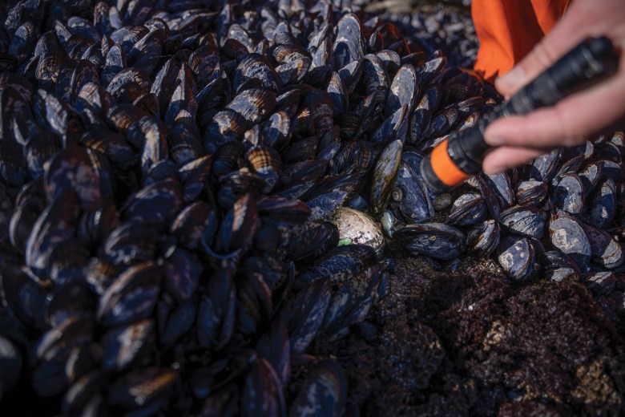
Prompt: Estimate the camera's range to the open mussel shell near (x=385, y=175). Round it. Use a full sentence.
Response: From where the picture was taken, the open mussel shell near (x=385, y=175) is about 0.42 meters away.

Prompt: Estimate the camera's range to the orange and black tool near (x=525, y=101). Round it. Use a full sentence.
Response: From where the picture was taken, the orange and black tool near (x=525, y=101) is about 0.27 meters away.

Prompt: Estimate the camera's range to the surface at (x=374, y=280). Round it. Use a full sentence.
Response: From where the picture was taken, the surface at (x=374, y=280) is about 0.37 meters away.

